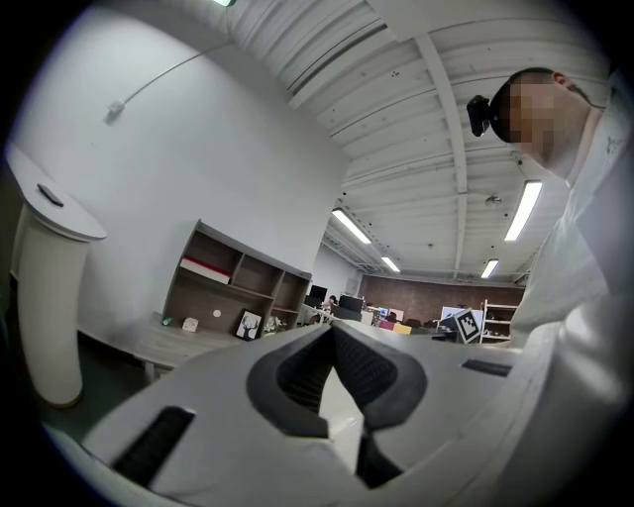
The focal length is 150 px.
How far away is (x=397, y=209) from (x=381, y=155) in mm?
1066

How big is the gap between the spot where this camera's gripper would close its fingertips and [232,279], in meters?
0.863

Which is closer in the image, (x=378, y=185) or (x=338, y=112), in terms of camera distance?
(x=338, y=112)

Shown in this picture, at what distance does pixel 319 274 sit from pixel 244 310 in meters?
3.482

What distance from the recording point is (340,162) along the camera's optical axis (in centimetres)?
162.1

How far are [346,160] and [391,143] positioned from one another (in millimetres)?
583

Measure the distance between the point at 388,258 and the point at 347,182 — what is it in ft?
7.992

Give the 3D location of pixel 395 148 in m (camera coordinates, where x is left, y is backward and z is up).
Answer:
(-0.793, -1.391, 1.139)

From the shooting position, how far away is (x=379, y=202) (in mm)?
2364

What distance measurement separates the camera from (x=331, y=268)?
4667 mm

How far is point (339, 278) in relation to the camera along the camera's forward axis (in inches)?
193.99

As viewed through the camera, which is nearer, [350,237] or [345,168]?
[345,168]

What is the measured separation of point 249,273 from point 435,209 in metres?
2.619

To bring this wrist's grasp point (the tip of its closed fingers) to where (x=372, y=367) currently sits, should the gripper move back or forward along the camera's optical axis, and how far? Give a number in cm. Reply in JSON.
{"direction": "back", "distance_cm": 5.1}

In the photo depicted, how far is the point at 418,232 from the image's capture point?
2702mm

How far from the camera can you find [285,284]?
1157 mm

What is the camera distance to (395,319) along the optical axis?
11.978 ft

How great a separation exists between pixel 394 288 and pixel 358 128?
4981mm

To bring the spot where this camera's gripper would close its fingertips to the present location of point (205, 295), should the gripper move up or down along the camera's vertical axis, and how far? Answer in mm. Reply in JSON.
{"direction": "down", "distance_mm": 225}

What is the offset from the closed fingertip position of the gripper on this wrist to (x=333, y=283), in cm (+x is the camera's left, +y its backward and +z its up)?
(-26.7, -461.0, -105.2)

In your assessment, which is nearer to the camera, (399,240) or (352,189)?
(352,189)

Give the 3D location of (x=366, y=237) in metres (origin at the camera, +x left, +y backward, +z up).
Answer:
(-0.788, -2.794, 0.236)

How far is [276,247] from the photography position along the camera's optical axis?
1.109 metres

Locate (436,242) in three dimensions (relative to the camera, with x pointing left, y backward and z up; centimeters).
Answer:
(-238.9, -276.9, 15.7)

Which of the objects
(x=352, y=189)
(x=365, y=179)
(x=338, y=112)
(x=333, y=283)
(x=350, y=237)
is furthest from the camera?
(x=333, y=283)

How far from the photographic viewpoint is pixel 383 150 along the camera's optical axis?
57.90 inches

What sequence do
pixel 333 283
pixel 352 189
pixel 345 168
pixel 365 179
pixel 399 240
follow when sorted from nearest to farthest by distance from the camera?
pixel 345 168 → pixel 365 179 → pixel 352 189 → pixel 399 240 → pixel 333 283
